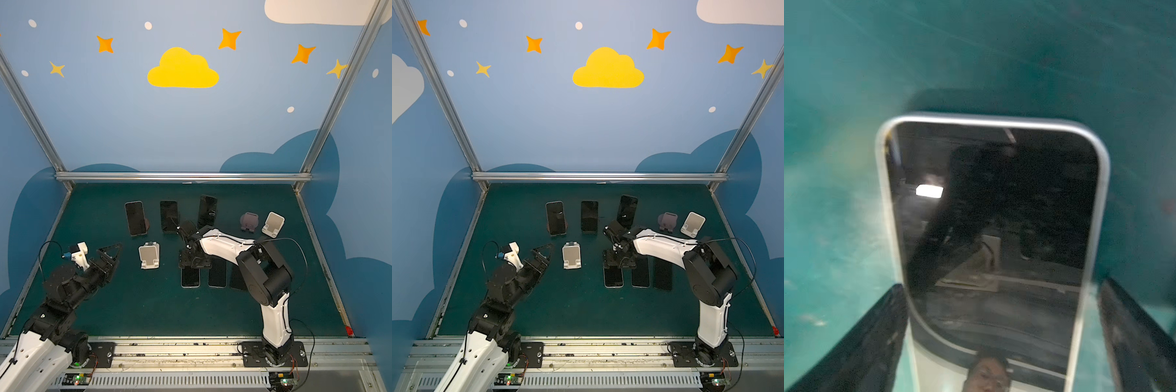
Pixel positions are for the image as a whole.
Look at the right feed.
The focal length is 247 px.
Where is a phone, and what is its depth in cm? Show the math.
Location: (994, 218)
Endpoints: (891, 252), (1096, 252)
Span in the image = 1096 - 891 = 205 px
Real span ~ 8.0 cm
Distance = focal length * real span / span in the image = 247 * 8.0 / 205 = 9.6 cm
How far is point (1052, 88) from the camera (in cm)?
7.5
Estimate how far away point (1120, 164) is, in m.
0.078
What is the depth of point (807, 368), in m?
0.143
